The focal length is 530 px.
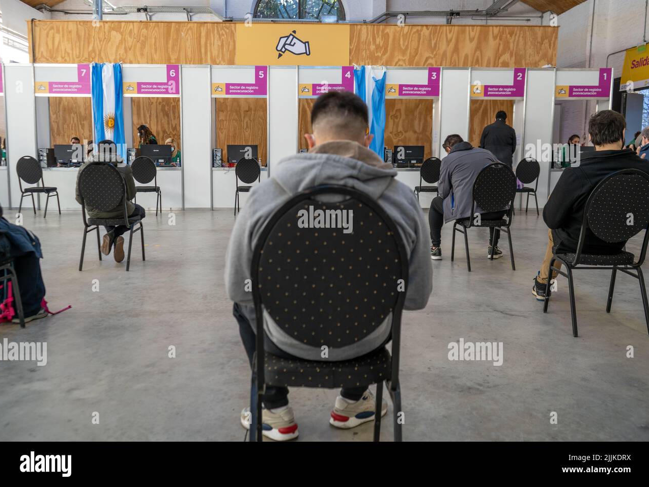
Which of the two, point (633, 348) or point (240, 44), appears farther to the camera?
point (240, 44)

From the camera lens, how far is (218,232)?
6506 mm

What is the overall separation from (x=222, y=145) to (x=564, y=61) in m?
8.83

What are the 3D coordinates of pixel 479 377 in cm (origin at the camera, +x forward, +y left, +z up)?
(230, -67, -58)

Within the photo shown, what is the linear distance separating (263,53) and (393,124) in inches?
122

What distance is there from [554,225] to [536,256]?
2.33m

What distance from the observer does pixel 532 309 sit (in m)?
3.36

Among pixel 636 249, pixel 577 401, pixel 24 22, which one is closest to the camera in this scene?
pixel 577 401

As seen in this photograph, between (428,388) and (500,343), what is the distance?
0.74m

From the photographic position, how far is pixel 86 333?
2840 millimetres

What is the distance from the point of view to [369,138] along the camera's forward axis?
157 cm

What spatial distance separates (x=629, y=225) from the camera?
2.73m

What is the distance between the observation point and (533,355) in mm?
2561

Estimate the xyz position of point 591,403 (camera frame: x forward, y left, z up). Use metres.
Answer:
(2.05, -1.03, -0.61)

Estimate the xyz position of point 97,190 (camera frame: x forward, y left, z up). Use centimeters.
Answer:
(422, 179, 42)

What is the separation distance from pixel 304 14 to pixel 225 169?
762 cm

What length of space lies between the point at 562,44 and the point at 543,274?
39.8 ft

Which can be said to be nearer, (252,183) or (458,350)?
(458,350)

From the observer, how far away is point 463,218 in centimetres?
450

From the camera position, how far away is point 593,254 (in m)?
2.91

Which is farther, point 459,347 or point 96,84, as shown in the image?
point 96,84

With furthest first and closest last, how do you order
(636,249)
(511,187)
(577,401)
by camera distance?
(636,249) → (511,187) → (577,401)

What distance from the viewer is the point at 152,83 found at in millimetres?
8793
